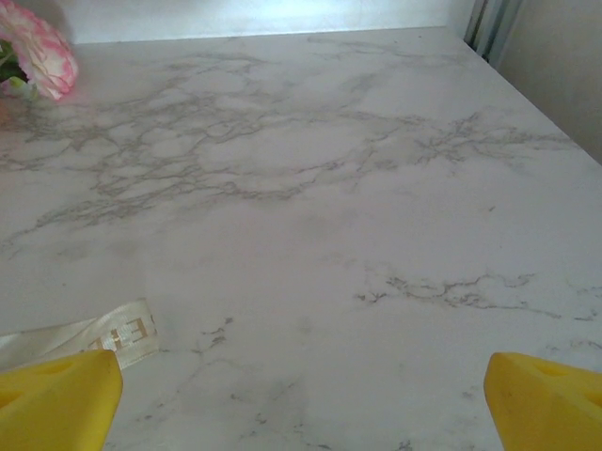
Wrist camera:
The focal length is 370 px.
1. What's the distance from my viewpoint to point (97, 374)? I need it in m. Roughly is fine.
0.08 metres.
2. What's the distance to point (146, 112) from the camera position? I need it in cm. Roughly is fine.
30 centimetres.
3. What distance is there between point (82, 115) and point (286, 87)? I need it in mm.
170 millimetres.
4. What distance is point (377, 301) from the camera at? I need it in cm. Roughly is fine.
19 centimetres.
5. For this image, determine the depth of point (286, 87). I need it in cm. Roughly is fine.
33 centimetres.
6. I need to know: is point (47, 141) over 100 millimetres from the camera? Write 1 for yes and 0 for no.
1
